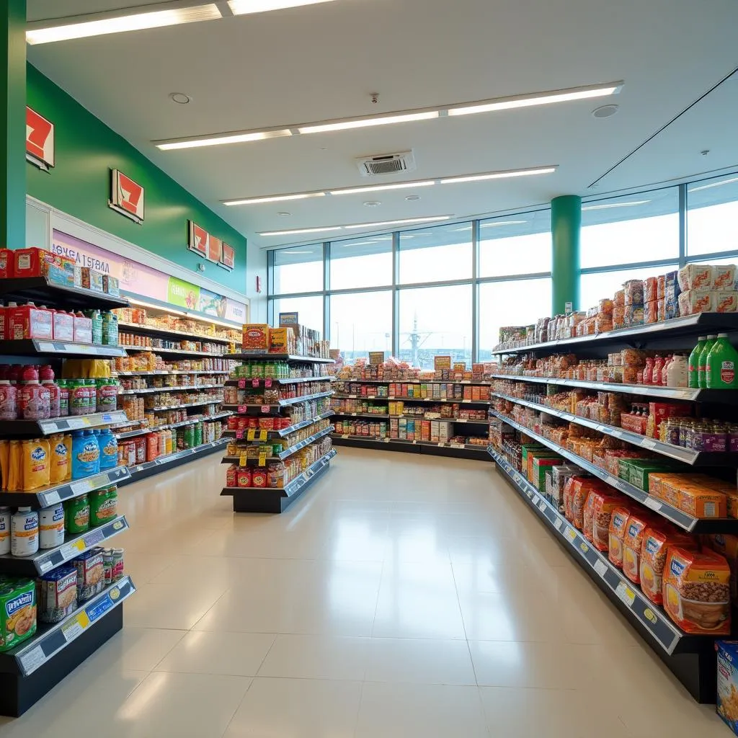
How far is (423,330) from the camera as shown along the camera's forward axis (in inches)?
398

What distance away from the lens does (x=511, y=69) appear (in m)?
4.54

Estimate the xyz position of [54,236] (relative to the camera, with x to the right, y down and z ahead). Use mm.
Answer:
(-3632, -1535, 4824)

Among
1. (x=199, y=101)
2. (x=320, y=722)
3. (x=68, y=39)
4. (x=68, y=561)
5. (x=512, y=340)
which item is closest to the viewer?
(x=320, y=722)

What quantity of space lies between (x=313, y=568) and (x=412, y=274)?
798cm

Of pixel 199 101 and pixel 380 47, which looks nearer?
pixel 380 47

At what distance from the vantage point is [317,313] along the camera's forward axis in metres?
11.0

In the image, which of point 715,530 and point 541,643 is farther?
point 541,643

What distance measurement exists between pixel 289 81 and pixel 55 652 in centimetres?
535

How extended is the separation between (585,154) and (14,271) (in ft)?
23.7

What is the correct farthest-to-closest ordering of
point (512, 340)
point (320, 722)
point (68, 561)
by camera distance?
point (512, 340) > point (68, 561) > point (320, 722)

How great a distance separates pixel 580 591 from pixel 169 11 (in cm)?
578

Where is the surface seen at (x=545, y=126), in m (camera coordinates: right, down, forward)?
(2.37, -3.26, 5.61)

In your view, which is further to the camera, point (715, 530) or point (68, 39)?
point (68, 39)

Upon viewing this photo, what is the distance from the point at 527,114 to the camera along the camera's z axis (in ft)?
17.6

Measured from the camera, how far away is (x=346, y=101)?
16.6 ft

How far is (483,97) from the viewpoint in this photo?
5.02m

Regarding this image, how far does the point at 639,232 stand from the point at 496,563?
773cm

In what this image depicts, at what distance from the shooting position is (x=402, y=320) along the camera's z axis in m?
10.2

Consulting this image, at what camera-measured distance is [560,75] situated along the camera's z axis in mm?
4637

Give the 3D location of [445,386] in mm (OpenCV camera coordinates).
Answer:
(1504, 349, 8266)

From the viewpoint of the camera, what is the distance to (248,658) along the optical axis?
2240 mm

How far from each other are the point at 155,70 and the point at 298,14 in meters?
1.85
